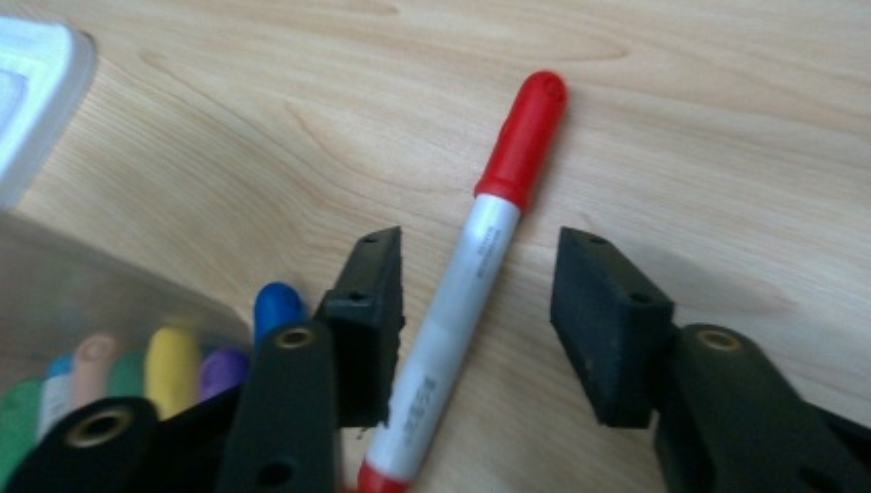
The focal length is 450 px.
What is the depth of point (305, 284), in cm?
16.1
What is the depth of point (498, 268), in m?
0.131
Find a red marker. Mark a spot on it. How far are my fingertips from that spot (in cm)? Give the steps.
Where the fingertips would meet: pixel (470, 272), depth ≈ 11.2 cm
Red marker: pixel (467, 272), depth ≈ 12.8 cm
Forward = object depth - fingertip depth = 12.8 - 11.2 = 1.6 cm
Right of the fingertips ≈ 0.1 cm
Down from the fingertips ≈ 0.1 cm
Distance = sqrt(forward^2 + right^2 + down^2) = sqrt(1.6^2 + 0.1^2 + 0.1^2) = 1.6 cm
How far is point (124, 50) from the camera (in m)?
0.251
